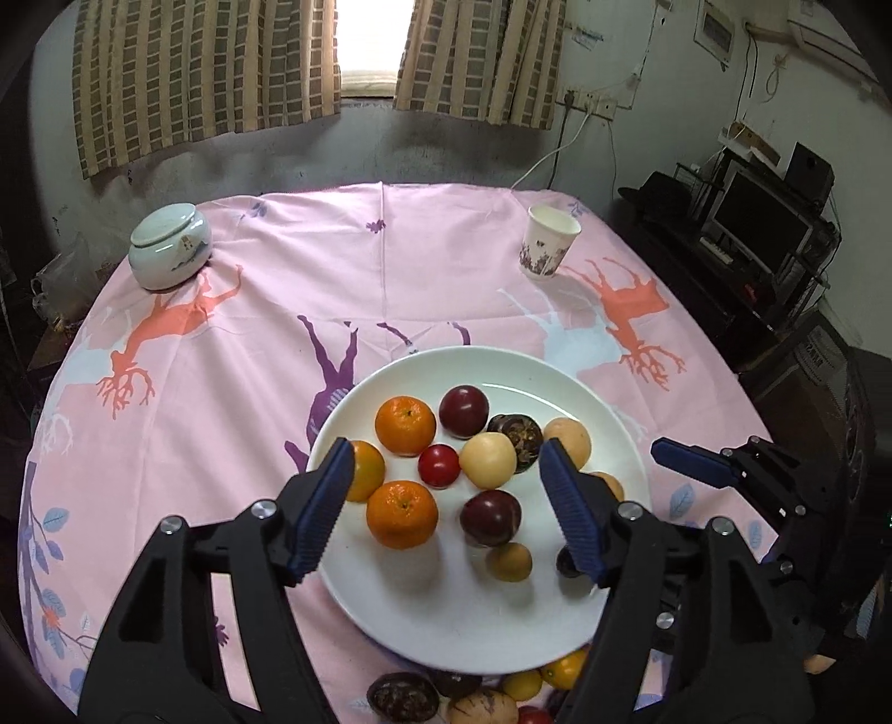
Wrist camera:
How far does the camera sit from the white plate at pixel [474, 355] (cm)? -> ~29.6cm
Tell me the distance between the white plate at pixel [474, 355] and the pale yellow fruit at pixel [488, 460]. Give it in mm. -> ~105mm
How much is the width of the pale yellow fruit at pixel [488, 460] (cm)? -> ~3.7cm
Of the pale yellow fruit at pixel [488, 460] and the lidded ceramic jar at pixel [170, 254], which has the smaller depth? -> the pale yellow fruit
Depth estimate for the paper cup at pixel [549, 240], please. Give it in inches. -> ~15.3in
